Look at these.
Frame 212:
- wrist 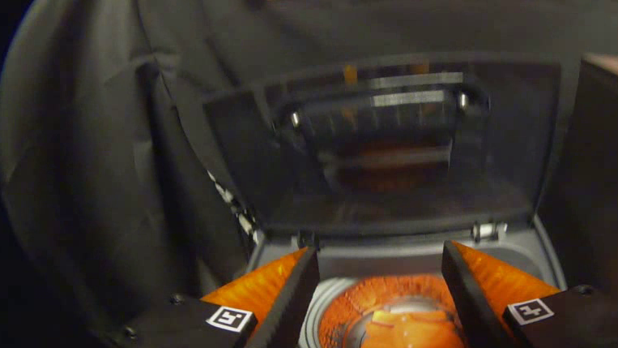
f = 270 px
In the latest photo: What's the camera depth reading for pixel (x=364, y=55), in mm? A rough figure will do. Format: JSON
{"estimate_mm": 529}
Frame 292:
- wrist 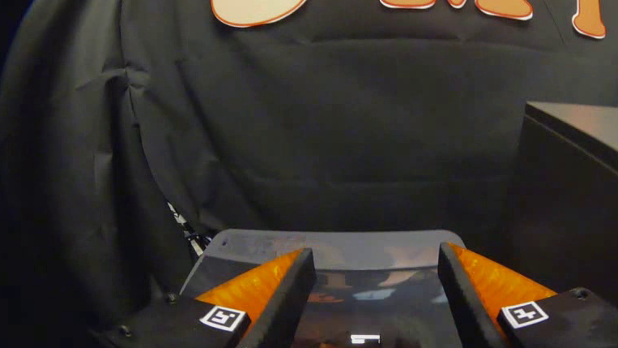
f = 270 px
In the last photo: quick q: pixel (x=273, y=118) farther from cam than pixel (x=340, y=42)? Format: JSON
{"estimate": true}
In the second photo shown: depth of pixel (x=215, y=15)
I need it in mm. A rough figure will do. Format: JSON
{"estimate_mm": 534}
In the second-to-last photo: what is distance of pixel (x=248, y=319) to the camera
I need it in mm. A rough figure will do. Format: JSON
{"estimate_mm": 81}
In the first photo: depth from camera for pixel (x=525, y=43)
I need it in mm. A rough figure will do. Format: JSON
{"estimate_mm": 364}
